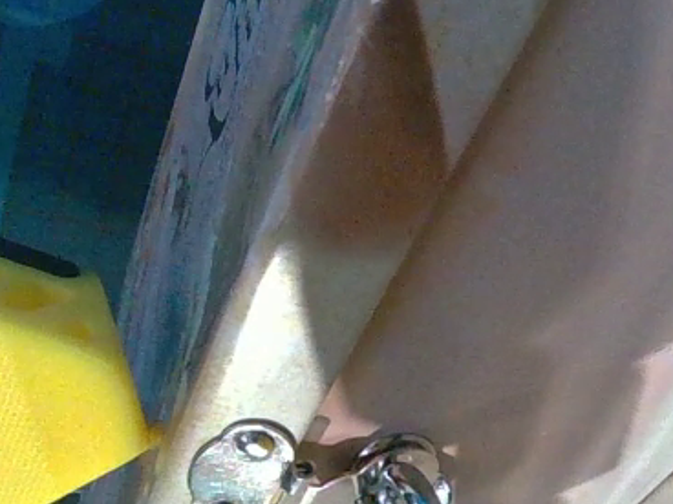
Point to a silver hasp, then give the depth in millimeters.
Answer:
(244, 479), 97 millimeters

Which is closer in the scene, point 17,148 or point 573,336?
point 573,336

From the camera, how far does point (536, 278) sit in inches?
3.26

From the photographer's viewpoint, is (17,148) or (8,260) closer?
(8,260)

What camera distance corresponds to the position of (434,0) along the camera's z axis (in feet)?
0.20

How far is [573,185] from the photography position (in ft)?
0.25

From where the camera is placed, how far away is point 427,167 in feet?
0.23

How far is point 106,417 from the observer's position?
0.353 ft

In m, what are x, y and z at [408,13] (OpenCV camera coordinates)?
(0.006, -0.020, 0.063)

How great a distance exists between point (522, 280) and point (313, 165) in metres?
0.03

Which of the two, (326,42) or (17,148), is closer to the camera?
(326,42)

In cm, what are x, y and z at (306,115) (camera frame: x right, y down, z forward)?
(-0.3, -1.3, 7.0)

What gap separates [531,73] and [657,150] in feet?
0.06

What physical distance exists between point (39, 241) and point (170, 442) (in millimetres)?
588

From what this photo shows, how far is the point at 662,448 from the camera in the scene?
0.11 meters

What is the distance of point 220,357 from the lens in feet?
0.28

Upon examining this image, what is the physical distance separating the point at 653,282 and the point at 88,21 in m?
0.61

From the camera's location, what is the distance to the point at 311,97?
0.229ft
